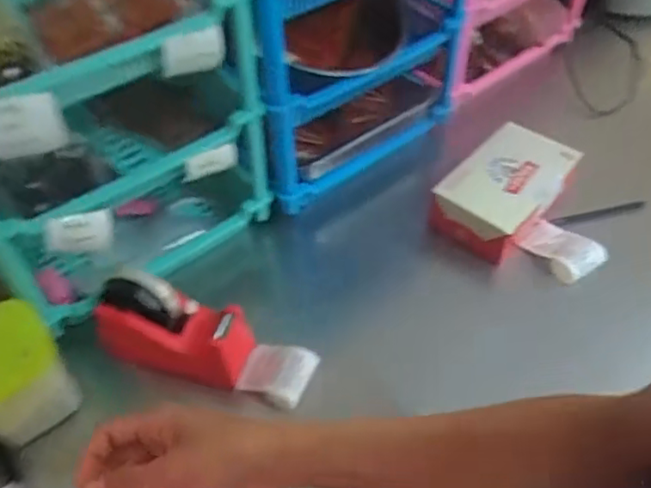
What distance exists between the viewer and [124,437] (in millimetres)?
380

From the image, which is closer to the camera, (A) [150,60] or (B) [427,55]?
(A) [150,60]

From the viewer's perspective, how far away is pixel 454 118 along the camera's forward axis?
2.854 ft

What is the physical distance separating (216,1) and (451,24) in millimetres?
317

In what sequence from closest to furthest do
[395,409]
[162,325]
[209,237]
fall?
[162,325], [209,237], [395,409]

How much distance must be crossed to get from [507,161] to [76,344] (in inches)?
22.14

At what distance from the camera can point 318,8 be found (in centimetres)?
63.6

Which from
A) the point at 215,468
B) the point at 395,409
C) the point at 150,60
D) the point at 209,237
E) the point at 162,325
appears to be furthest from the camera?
the point at 395,409

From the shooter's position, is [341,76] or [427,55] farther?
[427,55]

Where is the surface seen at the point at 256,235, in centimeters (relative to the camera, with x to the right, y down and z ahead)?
(-8.7, -1.1, 76.8)

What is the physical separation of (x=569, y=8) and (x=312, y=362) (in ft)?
2.11

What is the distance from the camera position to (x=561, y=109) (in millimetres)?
981

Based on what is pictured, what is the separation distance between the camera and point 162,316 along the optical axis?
24.72 inches

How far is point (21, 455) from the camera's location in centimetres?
60.8

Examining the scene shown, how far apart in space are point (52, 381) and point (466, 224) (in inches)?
18.80

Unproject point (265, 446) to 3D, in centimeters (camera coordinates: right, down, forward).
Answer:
(-3.6, 11.9, 36.2)

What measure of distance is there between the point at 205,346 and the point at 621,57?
2.579 feet

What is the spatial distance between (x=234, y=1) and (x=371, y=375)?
500mm

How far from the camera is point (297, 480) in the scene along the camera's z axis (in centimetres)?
36.9

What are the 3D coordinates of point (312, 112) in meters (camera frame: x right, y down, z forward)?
(-0.015, -0.155, 0.709)

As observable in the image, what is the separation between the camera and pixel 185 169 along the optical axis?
625 mm

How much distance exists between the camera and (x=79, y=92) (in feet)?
1.79

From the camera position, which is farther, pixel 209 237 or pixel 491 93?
pixel 491 93
